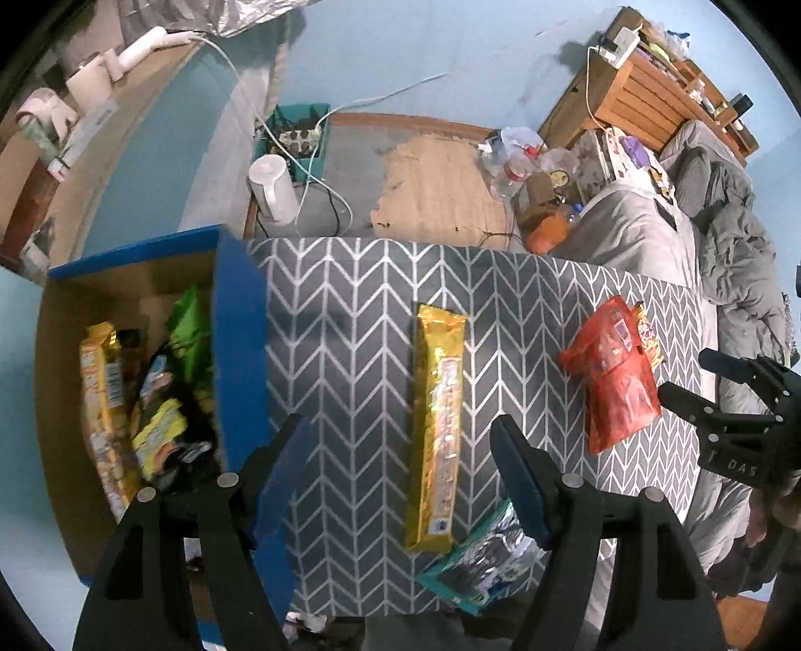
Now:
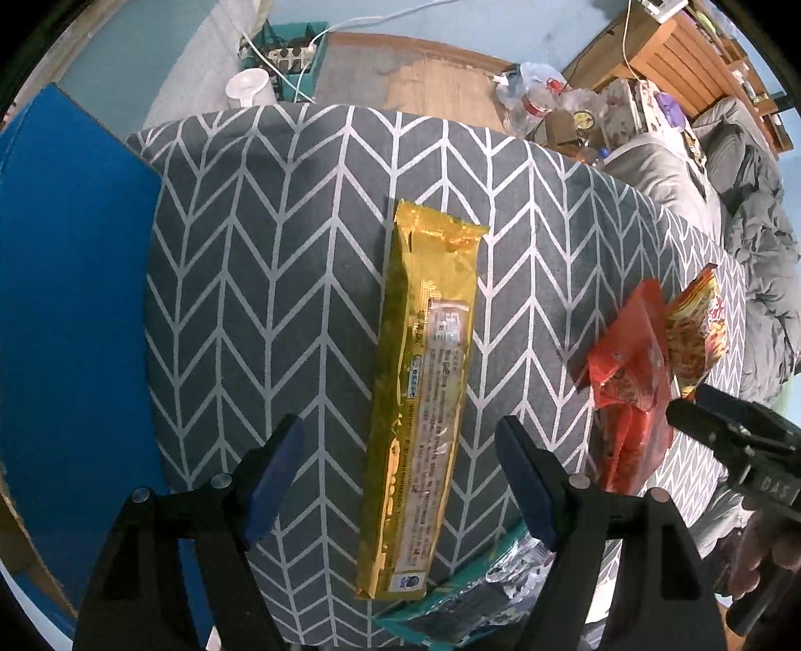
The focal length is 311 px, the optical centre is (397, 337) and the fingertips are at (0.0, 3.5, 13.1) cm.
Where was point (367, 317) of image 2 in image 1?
[407, 368]
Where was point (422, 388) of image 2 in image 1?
[439, 400]
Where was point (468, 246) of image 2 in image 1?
[459, 326]
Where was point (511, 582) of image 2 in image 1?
[510, 538]
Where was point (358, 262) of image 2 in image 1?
[400, 339]
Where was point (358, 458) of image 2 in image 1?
[405, 448]
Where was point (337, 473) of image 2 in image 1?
[393, 459]
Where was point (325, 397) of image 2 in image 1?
[386, 414]
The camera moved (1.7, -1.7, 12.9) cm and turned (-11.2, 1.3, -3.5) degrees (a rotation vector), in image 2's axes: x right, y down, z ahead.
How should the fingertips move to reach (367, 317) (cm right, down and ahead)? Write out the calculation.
Same point in image 1: (407, 368)
Lens distortion: small
Without the rotation = (407, 368) rotated by (11.2, -1.3, 3.5) degrees = (400, 307)
Parallax in x = 400 - 367 = 33 px
Pixels from centre = 400 - 397 = 3 px
Depth = (focal length * move right - pixels from centre * move ahead) / parallax = (311 * 1.7 - 3 * 12.9) / 33 = (528.7 - 38.7) / 33 = 490 / 33 = 14.8 cm
Right of the camera = (x - centre x) * depth / focal length = (367 - 397) * 14.8 / 311 = -1.4 cm
Down from the camera = (y - centre y) * depth / focal length = (317 - 337) * 14.8 / 311 = -1.0 cm
Offset = (right, down, depth) - fingertips = (-1.4, -1.0, 14.8) - (0.0, 3.5, 13.1) = (-1.4, -4.5, 1.7) cm
Between the fingers? no
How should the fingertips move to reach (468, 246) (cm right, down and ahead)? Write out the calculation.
Same point in image 1: (459, 326)
Lens distortion: too large to triangulate
Estimated depth ~ 13.7 cm
Right of the camera ~ 3.3 cm
Down from the camera ~ -4.2 cm
Offset = (right, down, depth) - fingertips = (3.3, -4.2, 13.7) - (0.0, 3.5, 13.1) = (3.3, -7.7, 0.6) cm
Between the fingers? no
